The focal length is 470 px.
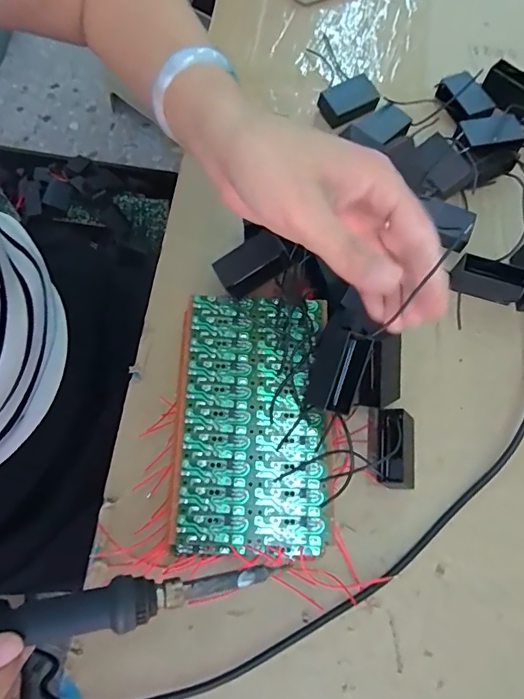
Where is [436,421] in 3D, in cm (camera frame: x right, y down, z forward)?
(12.4, 5.1, 33.7)

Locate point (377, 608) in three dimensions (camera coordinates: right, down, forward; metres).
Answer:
(0.072, 0.161, 0.296)

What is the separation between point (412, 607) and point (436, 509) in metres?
0.063

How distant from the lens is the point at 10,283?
1.218 feet

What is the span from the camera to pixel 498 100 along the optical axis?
42.3cm

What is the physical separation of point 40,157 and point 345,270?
962mm

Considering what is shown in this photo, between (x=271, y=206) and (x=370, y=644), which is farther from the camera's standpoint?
(x=370, y=644)

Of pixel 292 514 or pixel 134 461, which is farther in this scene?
pixel 134 461

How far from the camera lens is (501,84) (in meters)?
0.421

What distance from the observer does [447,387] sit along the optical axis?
0.348 metres

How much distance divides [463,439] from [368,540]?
3.87 inches

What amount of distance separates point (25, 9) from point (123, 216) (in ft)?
1.757

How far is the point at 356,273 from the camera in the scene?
0.231 metres

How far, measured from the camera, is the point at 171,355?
1.172 ft

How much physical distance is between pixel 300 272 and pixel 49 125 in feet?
4.484

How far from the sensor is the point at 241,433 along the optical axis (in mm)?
298

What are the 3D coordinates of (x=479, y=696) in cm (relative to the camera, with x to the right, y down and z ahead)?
(12.9, 20.6, 28.2)

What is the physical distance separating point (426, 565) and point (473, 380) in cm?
13.5

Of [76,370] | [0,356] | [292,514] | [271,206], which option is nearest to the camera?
[271,206]

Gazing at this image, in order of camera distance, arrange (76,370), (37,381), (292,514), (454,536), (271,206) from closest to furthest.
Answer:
1. (271,206)
2. (292,514)
3. (454,536)
4. (37,381)
5. (76,370)

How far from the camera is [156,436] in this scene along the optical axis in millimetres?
331

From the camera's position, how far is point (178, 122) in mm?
281

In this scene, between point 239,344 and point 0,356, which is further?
point 0,356
